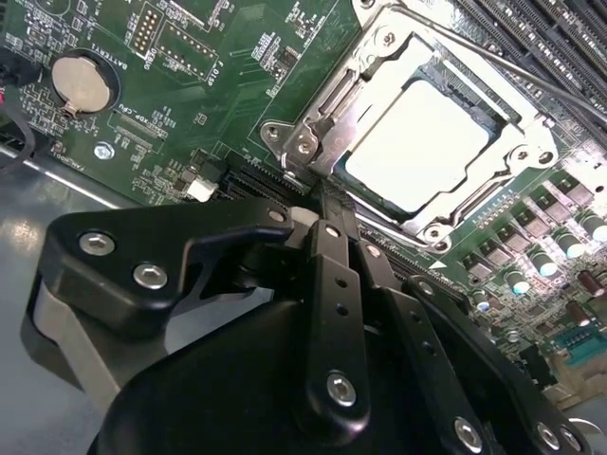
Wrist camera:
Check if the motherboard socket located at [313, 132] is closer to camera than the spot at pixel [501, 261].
yes
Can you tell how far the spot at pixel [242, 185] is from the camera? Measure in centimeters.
That's 15.8 cm.
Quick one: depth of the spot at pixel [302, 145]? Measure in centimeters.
I'd estimate 14.6 cm.
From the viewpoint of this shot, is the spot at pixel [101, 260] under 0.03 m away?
no
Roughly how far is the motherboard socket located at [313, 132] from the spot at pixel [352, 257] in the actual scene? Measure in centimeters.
It's about 5.0 cm.
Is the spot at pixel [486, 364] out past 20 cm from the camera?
no
